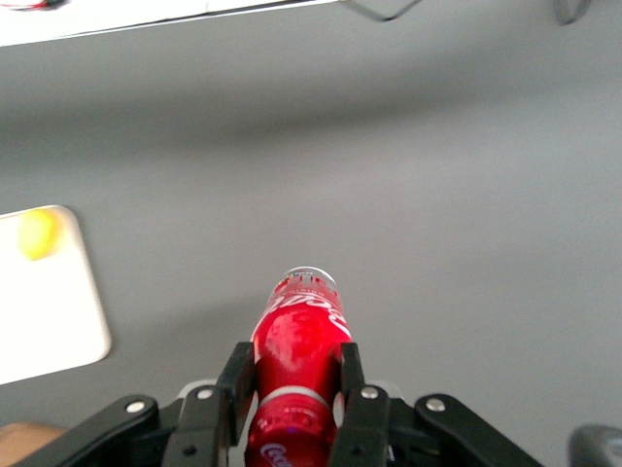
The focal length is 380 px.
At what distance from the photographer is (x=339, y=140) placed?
2.040 ft

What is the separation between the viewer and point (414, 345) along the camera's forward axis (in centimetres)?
66.1

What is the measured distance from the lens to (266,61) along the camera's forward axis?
23.73 inches

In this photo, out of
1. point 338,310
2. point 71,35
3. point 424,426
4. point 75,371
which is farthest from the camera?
point 75,371

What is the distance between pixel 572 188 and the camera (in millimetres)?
658

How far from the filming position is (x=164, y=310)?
62.3cm

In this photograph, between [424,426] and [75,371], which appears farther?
[75,371]

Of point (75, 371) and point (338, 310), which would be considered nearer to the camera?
point (338, 310)

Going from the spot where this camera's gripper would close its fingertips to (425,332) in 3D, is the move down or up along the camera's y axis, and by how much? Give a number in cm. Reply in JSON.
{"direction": "down", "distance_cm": 12.0}

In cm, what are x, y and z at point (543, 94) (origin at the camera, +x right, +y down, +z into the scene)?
(39.4, -24.0, 64.0)

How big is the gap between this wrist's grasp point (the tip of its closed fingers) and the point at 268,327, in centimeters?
1.8

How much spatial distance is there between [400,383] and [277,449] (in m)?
0.611

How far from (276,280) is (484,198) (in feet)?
1.265

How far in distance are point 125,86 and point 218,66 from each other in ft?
0.489

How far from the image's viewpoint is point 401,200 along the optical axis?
25.11 inches

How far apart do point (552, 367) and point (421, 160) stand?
45.5 centimetres

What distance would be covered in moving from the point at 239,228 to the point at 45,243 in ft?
0.976

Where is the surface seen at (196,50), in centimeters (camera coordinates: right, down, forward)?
(-18.9, -29.4, 59.3)

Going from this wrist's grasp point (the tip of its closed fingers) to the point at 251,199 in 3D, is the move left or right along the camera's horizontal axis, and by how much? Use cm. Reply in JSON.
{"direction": "left", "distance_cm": 9.6}

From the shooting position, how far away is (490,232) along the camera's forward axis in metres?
0.654

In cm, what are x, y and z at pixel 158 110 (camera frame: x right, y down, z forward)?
(-25.1, -19.8, 59.7)

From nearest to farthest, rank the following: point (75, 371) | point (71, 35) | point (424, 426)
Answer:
point (424, 426) → point (71, 35) → point (75, 371)

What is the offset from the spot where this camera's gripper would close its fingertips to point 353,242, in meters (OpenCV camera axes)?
(0.074, -0.039, 0.483)

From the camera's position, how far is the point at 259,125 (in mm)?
610

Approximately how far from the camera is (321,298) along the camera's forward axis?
7.59 inches

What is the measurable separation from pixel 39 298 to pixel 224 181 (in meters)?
0.357

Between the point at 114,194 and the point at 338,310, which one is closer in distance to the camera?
the point at 338,310
